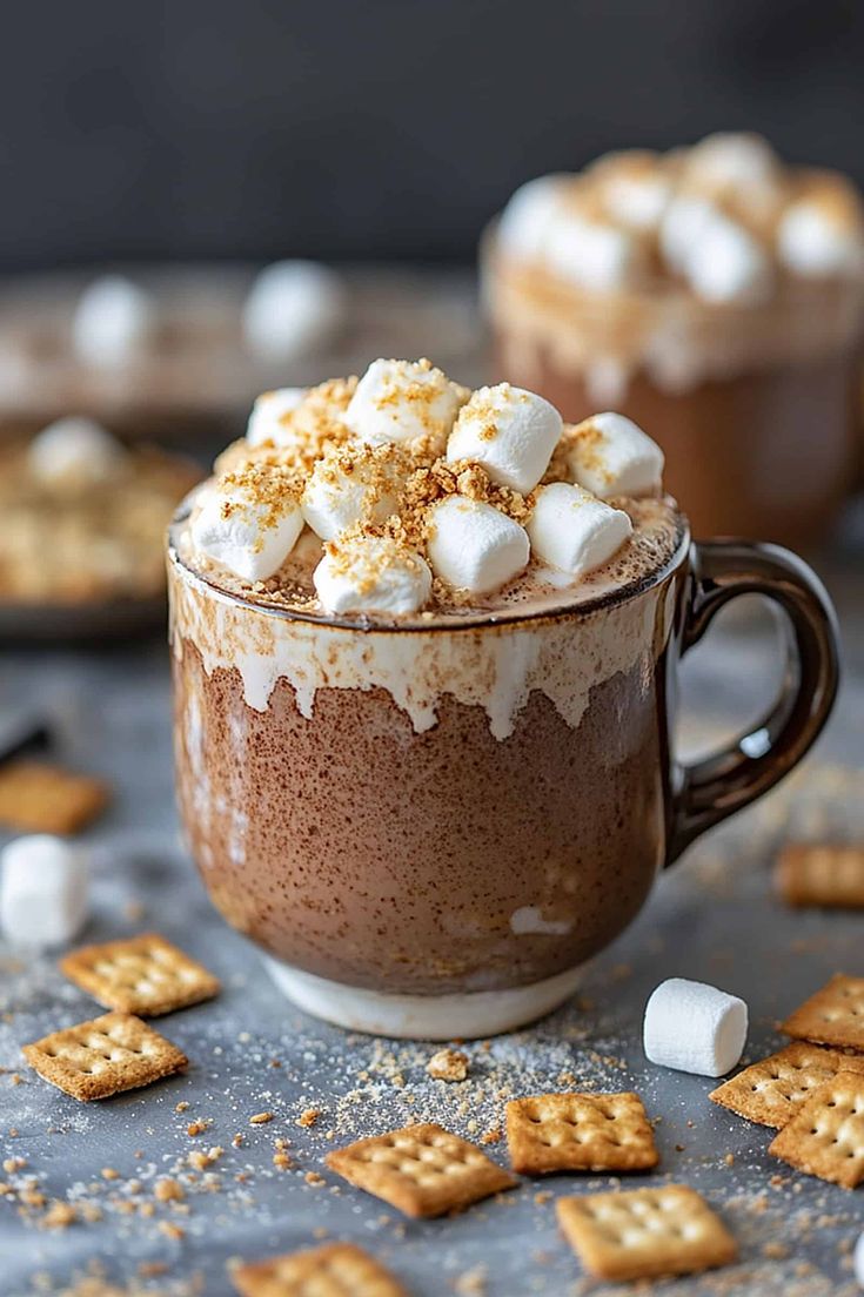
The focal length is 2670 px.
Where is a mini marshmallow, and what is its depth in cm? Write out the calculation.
Pixel: (403, 402)
Endpoints: (346, 411), (466, 394)
Apparent size = √((466 - 346)² + (411 - 394)²) = 121 px
True size ≈ 2.2 cm
Depth = focal length · true size / apparent size = 2670 · 2.2 / 121 = 48.5 cm
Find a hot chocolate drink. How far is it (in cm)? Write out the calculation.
Pixel: (429, 694)
Endpoints: (429, 367), (429, 1032)
Apparent size = 1032 - 367 = 665 px
True size ≈ 11.9 cm
Depth = focal length · true size / apparent size = 2670 · 11.9 / 665 = 47.8 cm
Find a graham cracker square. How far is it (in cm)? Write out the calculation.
Pixel: (421, 1170)
Endpoints: (327, 1158), (515, 1182)
Apparent size = √((515 - 327)² + (1182 - 1158)²) = 190 px
True size ≈ 3.3 cm
Depth = focal length · true size / apparent size = 2670 · 3.3 / 190 = 46.4 cm
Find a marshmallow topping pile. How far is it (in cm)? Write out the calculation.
Pixel: (420, 491)
Endpoints: (198, 499), (661, 484)
Apparent size = √((661 - 198)² + (499 - 484)²) = 463 px
True size ≈ 8.3 cm
Depth = focal length · true size / apparent size = 2670 · 8.3 / 463 = 47.9 cm
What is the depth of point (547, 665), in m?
0.466
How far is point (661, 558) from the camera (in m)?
0.483
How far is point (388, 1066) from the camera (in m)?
0.504
